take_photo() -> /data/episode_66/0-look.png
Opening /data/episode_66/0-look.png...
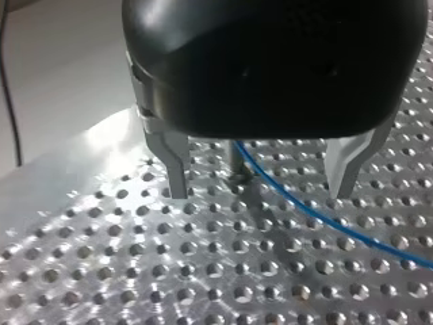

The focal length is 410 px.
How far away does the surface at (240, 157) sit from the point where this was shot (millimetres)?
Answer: about 250mm
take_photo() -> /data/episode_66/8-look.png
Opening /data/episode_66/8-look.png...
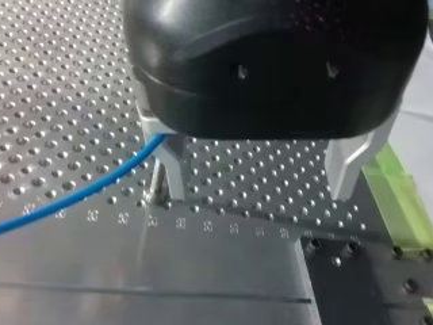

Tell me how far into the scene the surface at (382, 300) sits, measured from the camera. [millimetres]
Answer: about 283mm
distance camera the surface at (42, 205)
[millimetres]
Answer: about 278mm
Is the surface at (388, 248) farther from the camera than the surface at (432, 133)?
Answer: no
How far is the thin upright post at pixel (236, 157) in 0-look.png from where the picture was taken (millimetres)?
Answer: about 249mm
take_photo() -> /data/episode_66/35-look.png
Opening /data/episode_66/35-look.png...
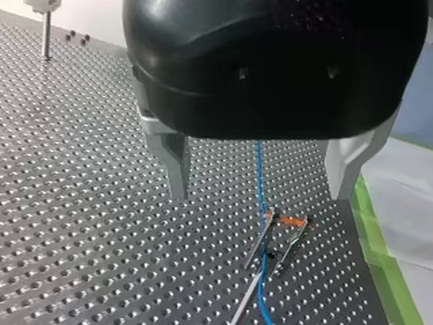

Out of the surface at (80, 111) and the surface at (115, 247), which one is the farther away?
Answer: the surface at (80, 111)
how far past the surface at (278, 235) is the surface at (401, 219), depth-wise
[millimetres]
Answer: about 122mm
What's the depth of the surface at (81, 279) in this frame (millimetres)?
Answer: about 395mm
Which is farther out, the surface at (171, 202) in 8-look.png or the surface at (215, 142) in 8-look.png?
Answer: the surface at (215, 142) in 8-look.png
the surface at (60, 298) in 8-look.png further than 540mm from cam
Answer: no
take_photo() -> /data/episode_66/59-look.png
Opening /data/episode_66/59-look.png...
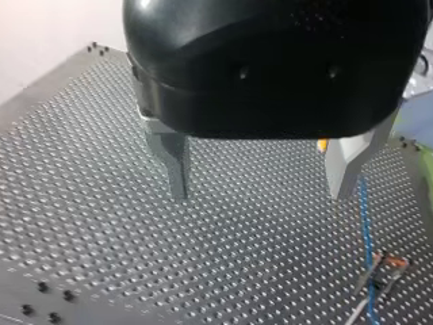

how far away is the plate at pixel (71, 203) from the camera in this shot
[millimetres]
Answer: about 580mm
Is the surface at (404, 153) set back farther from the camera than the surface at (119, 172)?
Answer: yes
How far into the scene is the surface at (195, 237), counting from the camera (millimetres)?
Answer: about 576mm
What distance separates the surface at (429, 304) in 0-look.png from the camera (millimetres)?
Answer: about 192mm
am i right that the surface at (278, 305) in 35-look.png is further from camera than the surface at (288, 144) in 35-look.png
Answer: no
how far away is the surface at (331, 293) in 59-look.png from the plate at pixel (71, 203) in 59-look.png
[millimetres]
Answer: about 379mm
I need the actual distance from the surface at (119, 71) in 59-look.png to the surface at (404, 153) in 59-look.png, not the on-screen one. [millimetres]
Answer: about 666mm
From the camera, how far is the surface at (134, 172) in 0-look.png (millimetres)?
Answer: about 271mm
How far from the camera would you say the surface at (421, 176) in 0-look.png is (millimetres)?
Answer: about 252mm
